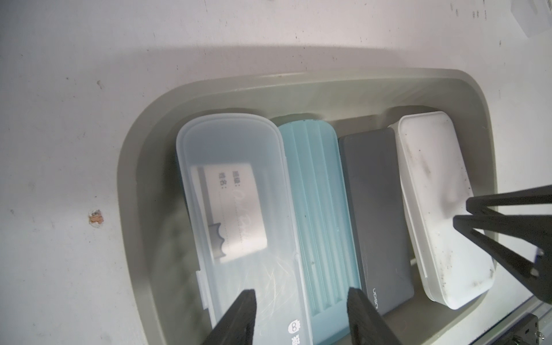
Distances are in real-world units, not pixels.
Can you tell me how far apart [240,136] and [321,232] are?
0.116 m

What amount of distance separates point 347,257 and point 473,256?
158 mm

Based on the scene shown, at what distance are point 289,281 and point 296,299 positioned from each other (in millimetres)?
18

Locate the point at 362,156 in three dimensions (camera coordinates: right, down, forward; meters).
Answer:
(0.085, -0.020, 0.207)

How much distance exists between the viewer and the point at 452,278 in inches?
8.57

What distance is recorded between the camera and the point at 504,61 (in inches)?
13.70

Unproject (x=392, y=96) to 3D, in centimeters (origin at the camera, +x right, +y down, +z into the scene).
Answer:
(11.6, -8.1, 20.6)

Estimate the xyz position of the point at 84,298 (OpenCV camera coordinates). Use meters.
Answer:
(-0.158, 0.090, 0.153)

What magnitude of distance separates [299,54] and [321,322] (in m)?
0.261

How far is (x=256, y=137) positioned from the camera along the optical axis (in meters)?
0.152

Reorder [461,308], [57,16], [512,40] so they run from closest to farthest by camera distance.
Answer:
[57,16] < [461,308] < [512,40]

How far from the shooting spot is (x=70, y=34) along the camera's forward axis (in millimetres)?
146

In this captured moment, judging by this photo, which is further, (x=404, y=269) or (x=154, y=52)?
(x=404, y=269)

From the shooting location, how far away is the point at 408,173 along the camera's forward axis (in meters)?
0.218

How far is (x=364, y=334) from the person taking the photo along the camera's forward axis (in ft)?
0.215

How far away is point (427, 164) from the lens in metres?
0.215

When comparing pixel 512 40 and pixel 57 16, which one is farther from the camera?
pixel 512 40

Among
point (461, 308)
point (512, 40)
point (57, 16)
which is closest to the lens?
point (57, 16)

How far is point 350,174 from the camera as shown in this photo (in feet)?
0.664

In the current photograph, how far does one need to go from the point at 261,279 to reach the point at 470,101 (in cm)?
28.2

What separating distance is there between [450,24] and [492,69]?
0.124 meters

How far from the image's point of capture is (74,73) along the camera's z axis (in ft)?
0.483
